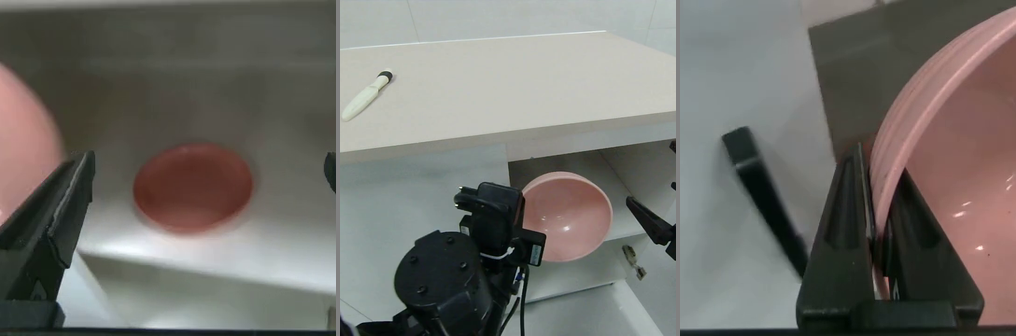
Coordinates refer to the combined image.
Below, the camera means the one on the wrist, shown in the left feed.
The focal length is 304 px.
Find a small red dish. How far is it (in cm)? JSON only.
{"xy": [192, 187], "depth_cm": 44.6}
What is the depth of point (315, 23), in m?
0.595
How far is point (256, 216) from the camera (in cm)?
41.6
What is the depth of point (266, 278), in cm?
35.4
